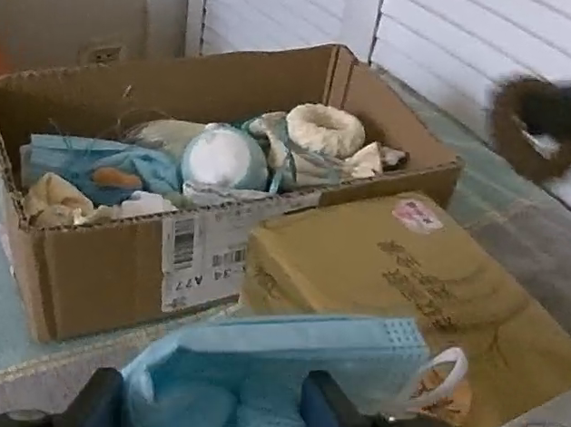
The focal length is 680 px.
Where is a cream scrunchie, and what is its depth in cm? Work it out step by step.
Location: (320, 129)
Edges: (287, 119), (364, 141)
Size in the image = √((364 − 287)² + (141 − 119)²) = 80 px
Real size ≈ 4.4 cm
Distance = focal length × real size / size in the image = 680 × 4.4 / 80 = 37.4 cm
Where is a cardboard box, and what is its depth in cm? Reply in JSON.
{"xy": [396, 256], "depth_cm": 27.1}
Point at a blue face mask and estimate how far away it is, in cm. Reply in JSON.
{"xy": [210, 415], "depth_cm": 13.9}
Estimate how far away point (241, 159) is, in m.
0.339
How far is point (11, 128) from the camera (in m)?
0.356
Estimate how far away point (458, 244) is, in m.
0.282
